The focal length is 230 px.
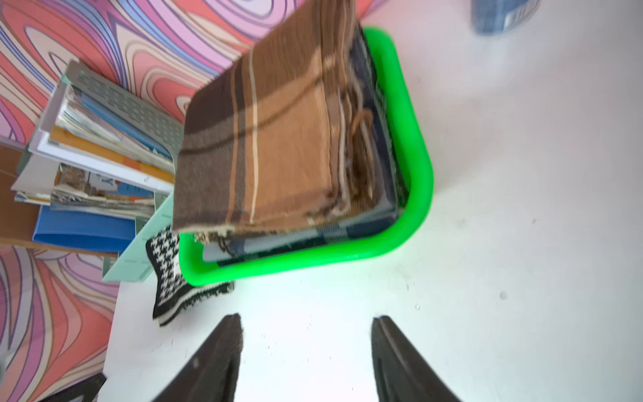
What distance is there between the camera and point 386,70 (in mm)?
243

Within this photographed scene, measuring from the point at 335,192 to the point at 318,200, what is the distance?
0.050 ft

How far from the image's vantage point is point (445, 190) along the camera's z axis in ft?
0.884

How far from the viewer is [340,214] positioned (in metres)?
0.176

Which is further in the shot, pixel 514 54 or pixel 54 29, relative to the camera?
pixel 54 29

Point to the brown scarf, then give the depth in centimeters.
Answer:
[271, 146], 23.5 centimeters

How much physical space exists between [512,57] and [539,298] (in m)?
0.256

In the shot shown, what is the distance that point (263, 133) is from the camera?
245 millimetres

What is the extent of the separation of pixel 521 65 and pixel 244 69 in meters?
0.332

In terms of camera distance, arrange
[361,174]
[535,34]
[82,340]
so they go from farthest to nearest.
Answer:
[82,340], [535,34], [361,174]

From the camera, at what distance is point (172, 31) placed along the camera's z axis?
43.9cm

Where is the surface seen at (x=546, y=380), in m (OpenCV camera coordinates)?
(0.196, 0.140, 0.188)

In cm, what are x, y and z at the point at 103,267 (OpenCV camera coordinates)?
(-51.4, 15.3, 55.4)

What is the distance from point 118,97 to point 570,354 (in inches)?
30.39

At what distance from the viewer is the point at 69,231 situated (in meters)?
0.439

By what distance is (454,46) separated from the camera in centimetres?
31.5

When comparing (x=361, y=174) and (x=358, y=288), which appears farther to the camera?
(x=358, y=288)

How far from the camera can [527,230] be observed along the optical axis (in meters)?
0.221
